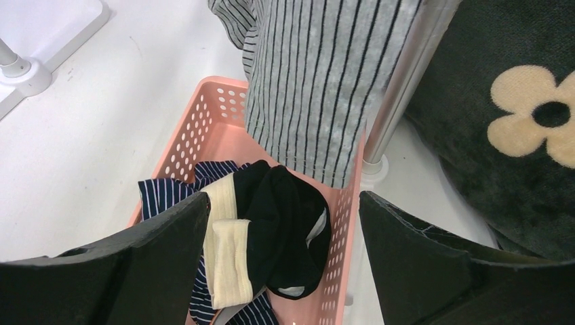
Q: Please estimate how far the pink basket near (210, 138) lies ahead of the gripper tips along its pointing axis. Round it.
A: Roughly 21 centimeters.
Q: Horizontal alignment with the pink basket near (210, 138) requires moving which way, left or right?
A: Pretty sure it's left.
